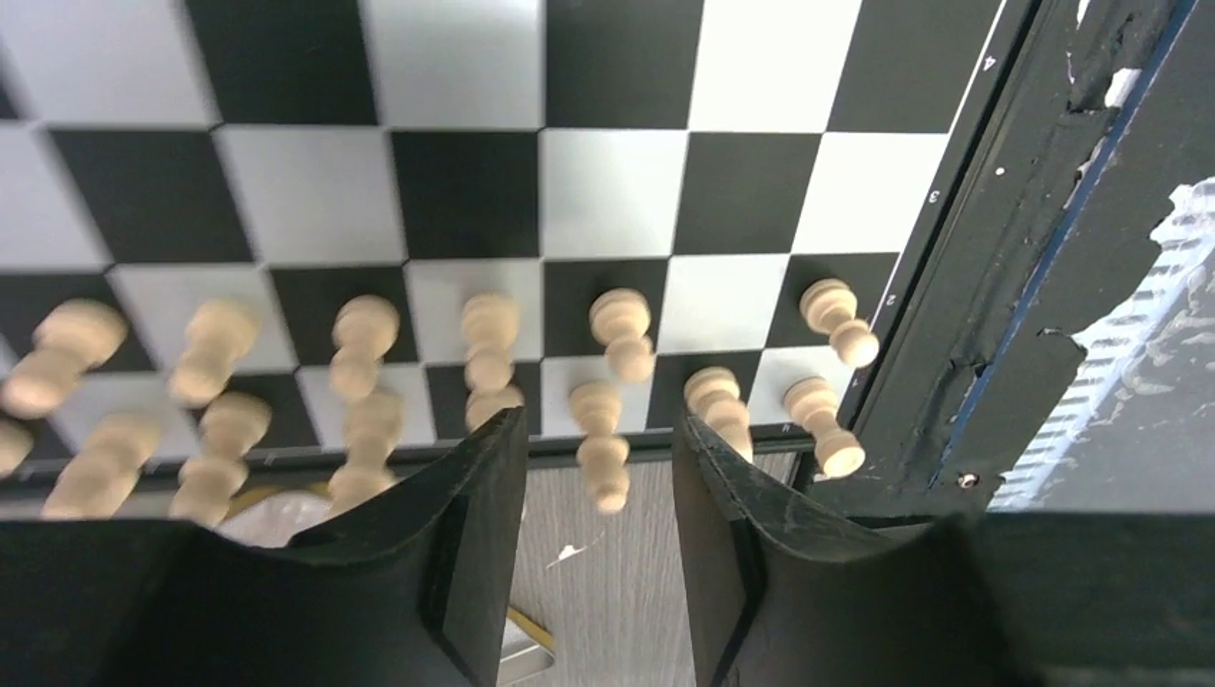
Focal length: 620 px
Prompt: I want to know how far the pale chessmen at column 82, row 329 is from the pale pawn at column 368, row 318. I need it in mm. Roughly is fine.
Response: 69 mm

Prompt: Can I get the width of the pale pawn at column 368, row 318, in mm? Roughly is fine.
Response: 15 mm

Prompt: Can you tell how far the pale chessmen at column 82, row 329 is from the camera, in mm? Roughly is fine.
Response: 154 mm

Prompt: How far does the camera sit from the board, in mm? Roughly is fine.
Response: 141 mm

